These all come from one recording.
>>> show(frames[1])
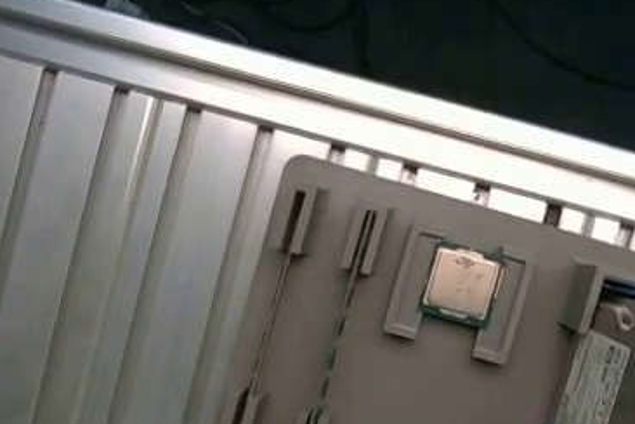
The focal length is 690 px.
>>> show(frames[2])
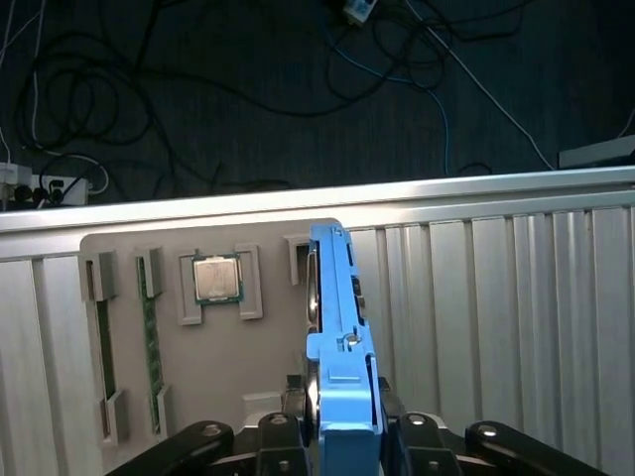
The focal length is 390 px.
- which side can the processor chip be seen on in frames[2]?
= left
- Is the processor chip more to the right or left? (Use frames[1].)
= right
